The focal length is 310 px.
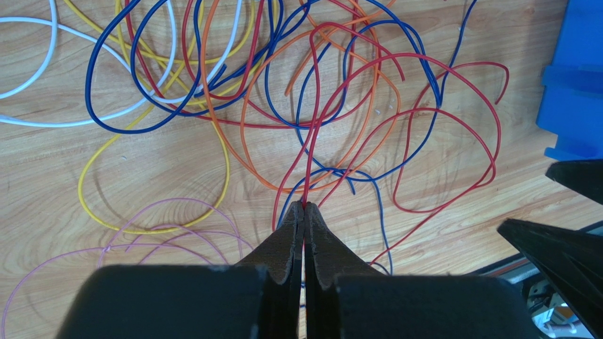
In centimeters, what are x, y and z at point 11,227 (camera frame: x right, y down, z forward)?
(-17.4, 3.3, 17.9)

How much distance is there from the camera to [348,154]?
227mm

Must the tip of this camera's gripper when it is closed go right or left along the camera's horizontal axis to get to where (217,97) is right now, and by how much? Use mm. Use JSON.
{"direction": "left", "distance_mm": 49}

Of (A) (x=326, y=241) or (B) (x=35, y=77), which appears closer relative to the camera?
(A) (x=326, y=241)

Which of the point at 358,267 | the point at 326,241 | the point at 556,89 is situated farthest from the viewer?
the point at 556,89

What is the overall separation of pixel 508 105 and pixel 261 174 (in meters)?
0.22

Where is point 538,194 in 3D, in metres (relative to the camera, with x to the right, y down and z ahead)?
(0.249, 0.024, 0.324)

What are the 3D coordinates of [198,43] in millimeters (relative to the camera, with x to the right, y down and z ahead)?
(-59, -71, 167)

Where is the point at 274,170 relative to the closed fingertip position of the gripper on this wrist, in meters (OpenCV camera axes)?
(-0.021, -0.020, 0.068)

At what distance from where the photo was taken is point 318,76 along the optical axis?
193 mm

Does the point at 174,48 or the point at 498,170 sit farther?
the point at 498,170

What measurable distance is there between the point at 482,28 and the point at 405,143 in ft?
0.33

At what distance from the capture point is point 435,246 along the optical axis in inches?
12.00

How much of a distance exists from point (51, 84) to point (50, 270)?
120 mm

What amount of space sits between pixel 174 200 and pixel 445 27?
8.76 inches

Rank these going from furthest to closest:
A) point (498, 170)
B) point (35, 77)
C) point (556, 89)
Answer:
point (498, 170), point (556, 89), point (35, 77)

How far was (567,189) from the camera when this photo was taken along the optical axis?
0.34 meters

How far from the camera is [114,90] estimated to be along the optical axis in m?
0.17

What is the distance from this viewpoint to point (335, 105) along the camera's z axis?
211 mm

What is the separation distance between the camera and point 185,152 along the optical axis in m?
0.19

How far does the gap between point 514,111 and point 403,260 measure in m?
0.17

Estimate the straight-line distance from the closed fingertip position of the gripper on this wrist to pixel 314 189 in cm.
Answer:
7.6

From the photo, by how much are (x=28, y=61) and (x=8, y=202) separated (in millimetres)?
82

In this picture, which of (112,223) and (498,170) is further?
(498,170)

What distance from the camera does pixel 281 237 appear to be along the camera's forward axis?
3.89 inches

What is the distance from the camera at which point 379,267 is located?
11.50 inches

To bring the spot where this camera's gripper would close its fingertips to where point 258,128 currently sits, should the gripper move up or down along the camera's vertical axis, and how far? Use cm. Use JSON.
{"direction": "up", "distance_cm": 4.8}
